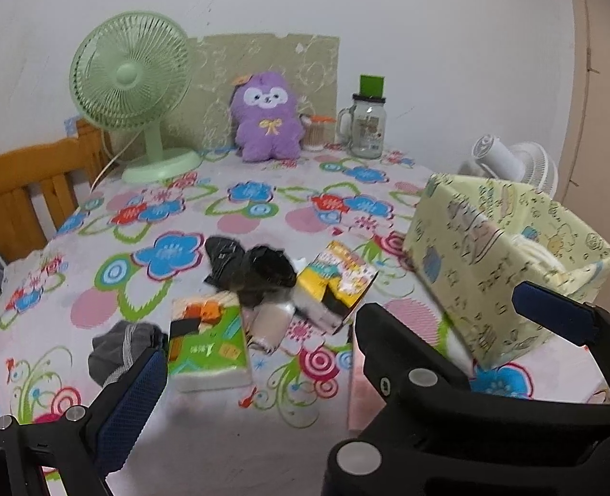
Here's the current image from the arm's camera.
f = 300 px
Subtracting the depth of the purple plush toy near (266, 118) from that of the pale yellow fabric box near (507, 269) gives -0.374 m.
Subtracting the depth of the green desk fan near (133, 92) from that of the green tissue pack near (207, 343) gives -0.182 m.
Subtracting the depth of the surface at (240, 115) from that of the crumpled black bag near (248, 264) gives -0.356 m.
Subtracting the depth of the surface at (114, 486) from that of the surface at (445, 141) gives 0.684 m.
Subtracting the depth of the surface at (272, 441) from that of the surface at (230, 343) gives 0.031 m.
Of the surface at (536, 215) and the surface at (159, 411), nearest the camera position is the surface at (159, 411).
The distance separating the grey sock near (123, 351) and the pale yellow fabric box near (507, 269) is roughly 0.257 m.
